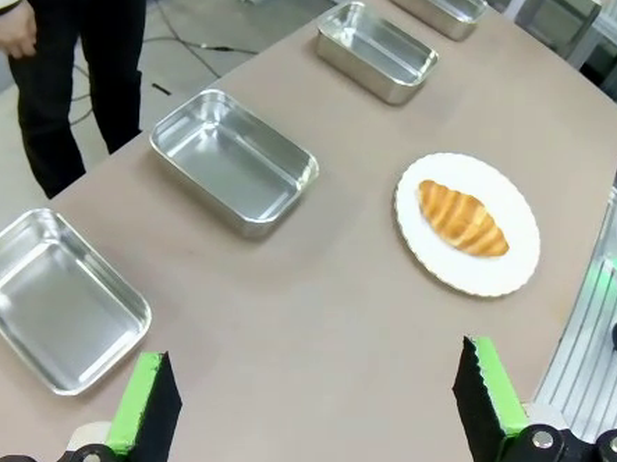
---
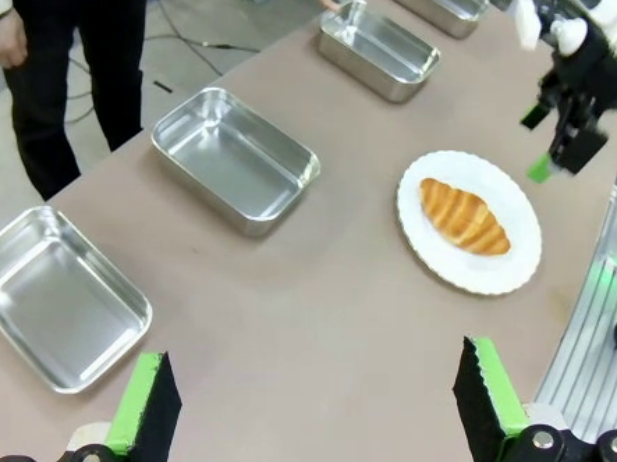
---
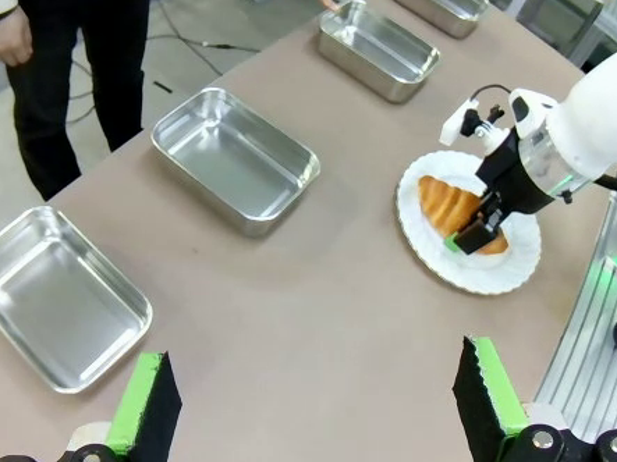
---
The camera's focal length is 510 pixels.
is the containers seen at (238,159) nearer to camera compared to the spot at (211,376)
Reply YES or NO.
NO

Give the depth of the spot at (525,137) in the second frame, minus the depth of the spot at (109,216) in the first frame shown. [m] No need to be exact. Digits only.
0.25

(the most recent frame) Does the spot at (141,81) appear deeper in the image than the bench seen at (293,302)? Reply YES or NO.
YES

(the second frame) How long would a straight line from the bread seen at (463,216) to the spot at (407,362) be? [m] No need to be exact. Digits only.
0.20

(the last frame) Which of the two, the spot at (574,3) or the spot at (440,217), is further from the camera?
spot at (574,3)

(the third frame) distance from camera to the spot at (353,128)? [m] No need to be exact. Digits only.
0.71

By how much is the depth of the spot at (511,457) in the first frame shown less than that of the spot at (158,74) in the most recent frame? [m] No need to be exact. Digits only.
1.77

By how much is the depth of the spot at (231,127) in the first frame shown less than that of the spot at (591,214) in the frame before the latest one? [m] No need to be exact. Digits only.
0.13

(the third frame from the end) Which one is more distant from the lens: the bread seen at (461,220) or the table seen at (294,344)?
bread

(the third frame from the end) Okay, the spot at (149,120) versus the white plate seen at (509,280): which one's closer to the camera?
white plate seen at (509,280)

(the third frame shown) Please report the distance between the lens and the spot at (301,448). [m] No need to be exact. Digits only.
0.48

